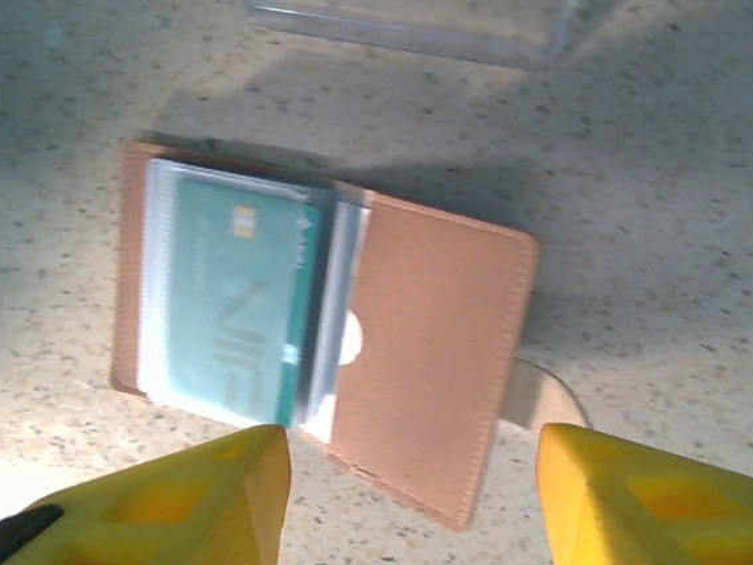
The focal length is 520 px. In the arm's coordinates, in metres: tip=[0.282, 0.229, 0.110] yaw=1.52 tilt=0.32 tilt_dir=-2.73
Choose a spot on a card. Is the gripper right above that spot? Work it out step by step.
Card: pixel (231, 306)
Going straight down, the gripper lands at: (446, 323)
Offset right in the picture ≈ -0.078 m
Offset up in the picture ≈ 0.001 m
Picture right, in the arm's axes = (cos(yaw), sin(yaw)) = (cos(1.52), sin(1.52)) = (0.051, 0.999)
Picture up, in the arm's axes = (-sin(yaw), cos(yaw)) = (-0.999, 0.051)
Move = offset right · picture right + offset up · picture up = -0.078 · (0.051, 0.999) + 0.001 · (-0.999, 0.051) = (-0.005, -0.078) m
Target = tip + move = (0.282, 0.229) + (-0.005, -0.078) = (0.277, 0.151) m
Length of the move = √((-0.005)² + (-0.078)²) = 0.078 m
Lined up (within 0.02 m)? 0.078 ≥ 0.02, so no
